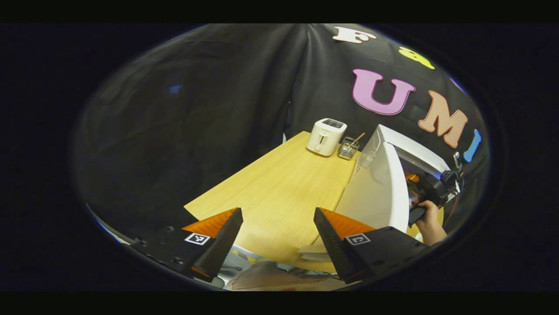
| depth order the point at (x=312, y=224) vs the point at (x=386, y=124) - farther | point at (x=386, y=124) |
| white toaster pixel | (x=326, y=137) |
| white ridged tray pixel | not in this picture |
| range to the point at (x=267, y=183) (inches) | 16.2 |
